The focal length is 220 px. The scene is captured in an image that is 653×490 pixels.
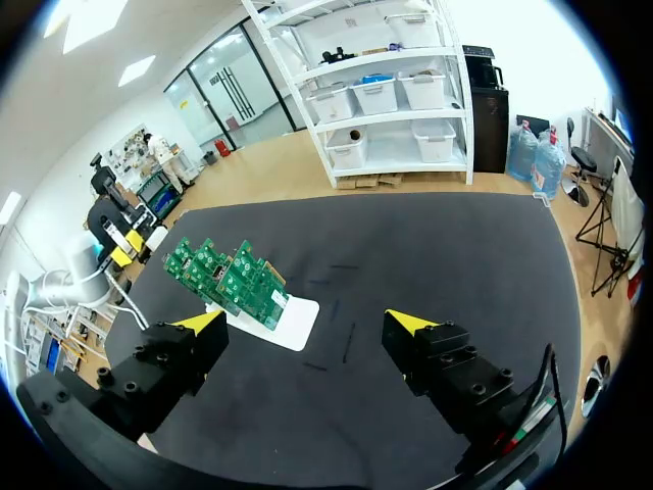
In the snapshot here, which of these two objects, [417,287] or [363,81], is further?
[363,81]

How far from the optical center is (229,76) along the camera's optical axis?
9.146ft

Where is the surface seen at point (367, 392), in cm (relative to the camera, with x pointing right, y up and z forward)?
(6.4, -18.0, 19.8)

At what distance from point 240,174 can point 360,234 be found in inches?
117.56

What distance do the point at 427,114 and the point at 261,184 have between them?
1.90 meters

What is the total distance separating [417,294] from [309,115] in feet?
4.81

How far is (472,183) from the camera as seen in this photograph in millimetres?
1247

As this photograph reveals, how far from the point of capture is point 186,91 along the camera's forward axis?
311.9cm

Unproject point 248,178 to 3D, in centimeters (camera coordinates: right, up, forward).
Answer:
(-85.9, 80.0, 270.4)

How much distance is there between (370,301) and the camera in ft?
0.92

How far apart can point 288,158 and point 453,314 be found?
2.71 meters

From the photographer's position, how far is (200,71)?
8.983 feet

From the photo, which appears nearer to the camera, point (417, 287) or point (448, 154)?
point (417, 287)

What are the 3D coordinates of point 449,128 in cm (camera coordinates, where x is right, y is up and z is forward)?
(95.8, 77.5, 114.5)

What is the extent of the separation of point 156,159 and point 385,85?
423.5cm

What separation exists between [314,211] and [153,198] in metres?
4.08

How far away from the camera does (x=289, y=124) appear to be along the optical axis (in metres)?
3.37

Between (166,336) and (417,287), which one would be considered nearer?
(166,336)

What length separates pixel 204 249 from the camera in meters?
0.26

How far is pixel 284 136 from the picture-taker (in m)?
3.43

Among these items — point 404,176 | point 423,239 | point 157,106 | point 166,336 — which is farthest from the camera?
point 157,106

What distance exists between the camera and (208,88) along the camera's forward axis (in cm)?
303.6

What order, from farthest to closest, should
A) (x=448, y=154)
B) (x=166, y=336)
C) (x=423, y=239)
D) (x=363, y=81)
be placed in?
(x=448, y=154), (x=363, y=81), (x=423, y=239), (x=166, y=336)
